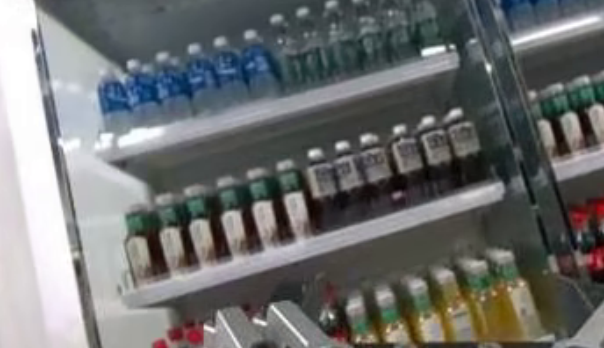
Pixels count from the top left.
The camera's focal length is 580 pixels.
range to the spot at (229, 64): 1.46 m
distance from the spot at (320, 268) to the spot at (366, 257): 0.13 m
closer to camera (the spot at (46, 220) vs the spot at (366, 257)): the spot at (366, 257)
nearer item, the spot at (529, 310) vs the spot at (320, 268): the spot at (529, 310)
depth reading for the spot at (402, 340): 1.27 m
